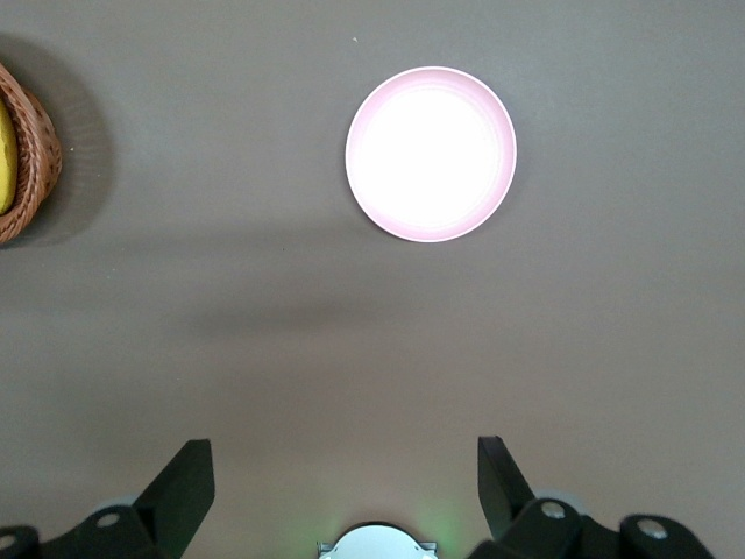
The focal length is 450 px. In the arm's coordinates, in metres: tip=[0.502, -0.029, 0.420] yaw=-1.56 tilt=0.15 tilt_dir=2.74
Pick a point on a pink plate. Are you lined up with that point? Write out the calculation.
Pink plate: pixel (431, 140)
Spot straight below the gripper: (384, 244)
Gap right in the image: about 0.056 m
Gap up in the image: about 0.125 m
Image right, in the arm's axes = (cos(yaw), sin(yaw)) = (cos(-1.56), sin(-1.56)) = (0.011, -1.000)
Image up, in the arm's axes = (-sin(yaw), cos(yaw)) = (1.000, 0.011)
Move = gap right * image right + gap up * image up = 0.056 * (0.011, -1.000) + 0.125 * (1.000, 0.011) = (0.126, -0.055) m
Goal = tip + move = (0.502, -0.029) + (0.126, -0.055) = (0.628, -0.084) m
Distance to move = sqrt(0.126^2 + (-0.055)^2) = 0.137 m
Lined up (within 0.02 m)? 0.137 >= 0.02, so no
